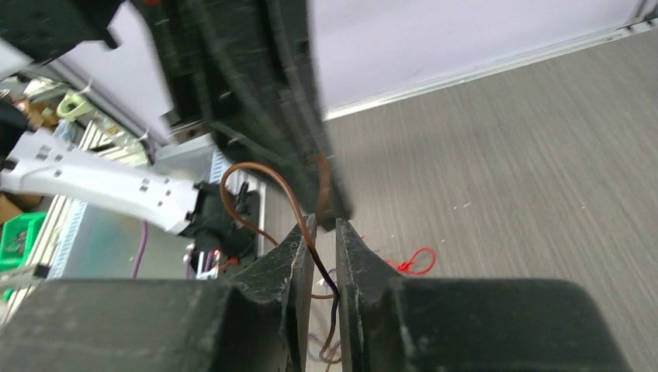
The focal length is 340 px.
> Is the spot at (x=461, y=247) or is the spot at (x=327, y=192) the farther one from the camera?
spot at (x=461, y=247)
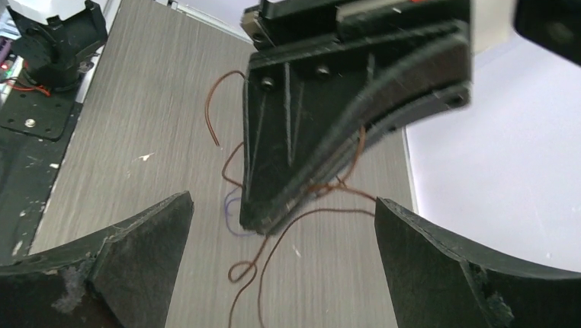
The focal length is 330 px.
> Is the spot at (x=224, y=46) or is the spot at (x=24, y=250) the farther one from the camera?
spot at (x=224, y=46)
